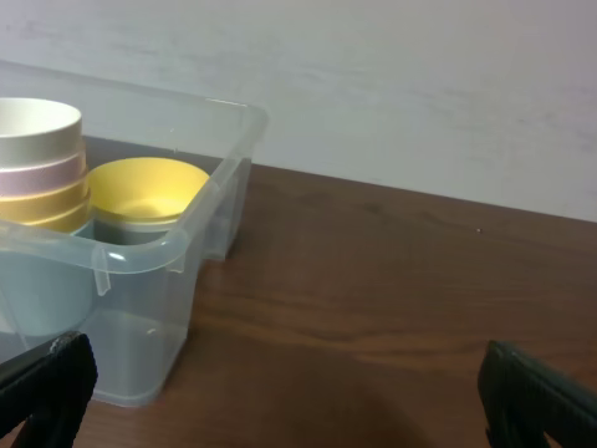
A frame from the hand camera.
When the spot at x=210, y=427 and the spot at x=449, y=234 are compared by camera distance, the farther is the spot at x=449, y=234.
Between the spot at x=356, y=101 and the spot at x=476, y=397, the greater distance from the camera belongs to the spot at x=356, y=101.
From the viewpoint of this photo, the spot at x=542, y=314 is 407 millimetres away.
Taking depth into account, the spot at x=551, y=278 and the spot at x=476, y=397 are 235 millimetres apart.
The distance between the lens and the spot at x=551, y=278 is 468 millimetres.
